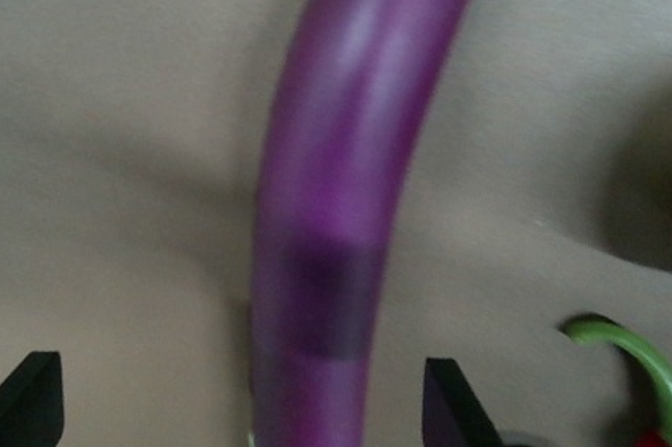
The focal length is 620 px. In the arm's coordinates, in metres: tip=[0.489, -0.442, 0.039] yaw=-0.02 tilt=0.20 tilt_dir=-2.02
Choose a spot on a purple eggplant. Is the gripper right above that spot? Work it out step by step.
Purple eggplant: at (357, 202)
Going straight down, the gripper lands at: (248, 370)
Gap right in the image ≈ 0.029 m
Gap up in the image ≈ 0.054 m
Image right, in the arm's axes = (cos(yaw), sin(yaw)) = (cos(-0.02), sin(-0.02)) = (1.000, -0.020)
Image up, in the arm's axes = (-sin(yaw), cos(yaw)) = (0.020, 1.000)
Move = gap right · image right + gap up · image up = 0.029 · (1.000, -0.020) + 0.054 · (0.020, 1.000) = (0.030, 0.053) m
New position = tip + move = (0.489, -0.442) + (0.030, 0.053) = (0.519, -0.389) m
Distance to move = √(0.030² + 0.053²) = 0.061 m
Lined up (within 0.02 m)? 0.061 ≥ 0.02, so no
